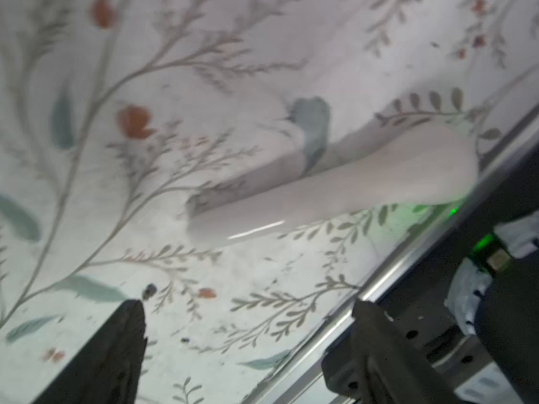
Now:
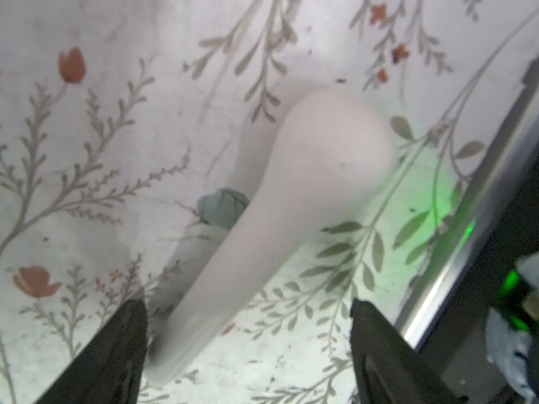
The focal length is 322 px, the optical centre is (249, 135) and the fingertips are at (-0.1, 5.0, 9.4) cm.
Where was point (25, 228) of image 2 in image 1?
[153, 70]
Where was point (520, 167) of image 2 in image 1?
[516, 161]
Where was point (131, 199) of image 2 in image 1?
[248, 78]
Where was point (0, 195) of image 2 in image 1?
[149, 33]
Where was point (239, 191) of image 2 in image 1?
[328, 104]
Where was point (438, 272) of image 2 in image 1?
[432, 225]
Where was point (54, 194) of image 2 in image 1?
[192, 49]
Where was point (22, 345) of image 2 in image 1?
[91, 179]
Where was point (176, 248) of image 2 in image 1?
[260, 134]
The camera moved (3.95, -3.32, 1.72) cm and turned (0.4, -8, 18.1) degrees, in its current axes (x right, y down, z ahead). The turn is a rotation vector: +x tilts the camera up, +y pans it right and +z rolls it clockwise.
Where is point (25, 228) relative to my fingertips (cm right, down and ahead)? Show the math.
Same point in image 1: (153, 70)
Lens distortion: small
With the camera's turn undone = (153, 70) rotated by (-0.4, 8, -18.1) degrees = (185, 99)
Parallax in x = 185 − 25 = 160 px
Pixels from centre = 185 − 249 = -64 px
Depth = (focal length × move right − pixels from centre × move ahead) / parallax = (322 × 3.95 − (-64) × 1.72) / 160 = (1271.9 − (-110.08)) / 160 = 1381.98 / 160 = 8.6 cm
Right of the camera ≈ -6.0 cm
Down from the camera ≈ 2.3 cm
From the fingertips = (right, down, depth) − fingertips = (-6.0, 2.3, 8.6) − (-0.1, 5.0, 9.4) = (-5.9, -2.7, -0.8) cm
Is that point where the fingertips would close? no
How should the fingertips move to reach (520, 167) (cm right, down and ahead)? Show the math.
Same point in image 1: (516, 161)
Lens distortion: small
With the camera's turn undone = (516, 161) rotated by (-0.4, 8, -18.1) degrees = (596, 63)
Parallax in y = 63 − 167 = -104 px
Pixels from centre = 63 − 135 = -72 px
Depth = (focal length × move down − pixels from centre × move ahead) / parallax = (322 × (-3.32) − (-72) × 1.72) / (-104) = (-1069.04 − (-123.84)) / (-104) = -945.2 / (-104) = 9.1 cm
Right of the camera = (x − centre x) × depth / focal length = (520 − 249) × 9.1 / 322 = 7.7 cm
Down from the camera = (y − centre y) × depth / focal length = (167 − 135) × 9.1 / 322 = 0.9 cm
From the fingertips = (right, down, depth) − fingertips = (7.7, 0.9, 9.1) − (-0.1, 5.0, 9.4) = (7.8, -4.1, -0.3) cm
Is that point where the fingertips would close? no
